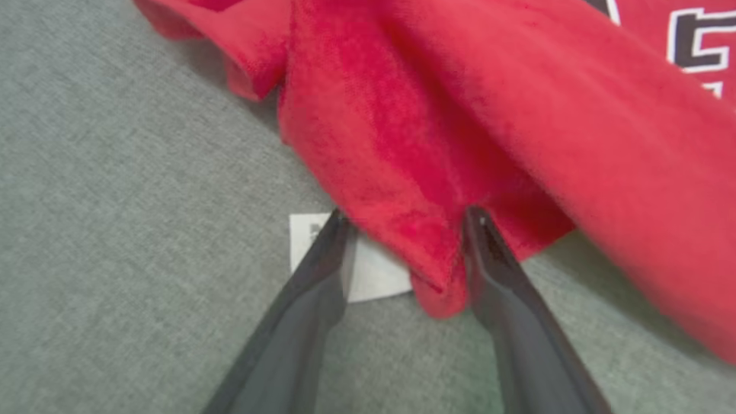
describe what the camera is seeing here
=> A gripper's two dark fingers are at a piece of red fabric with black and white lettering in the corner, lying on a grey-green surface with a white tag showing.
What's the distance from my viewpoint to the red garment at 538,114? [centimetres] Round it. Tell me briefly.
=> Roughly 8 centimeters.
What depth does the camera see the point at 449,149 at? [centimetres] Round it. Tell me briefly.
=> 10 centimeters or so.
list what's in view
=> red fabric, white tag, two gripper fingers, grey-green surface
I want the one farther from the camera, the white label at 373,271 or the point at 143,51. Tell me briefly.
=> My answer is the point at 143,51.
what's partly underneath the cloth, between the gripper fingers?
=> A small white tag or piece of paper is partly under the cloth.
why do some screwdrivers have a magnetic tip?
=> It holds steel screws on the tip so they don't fall off while you line them up.
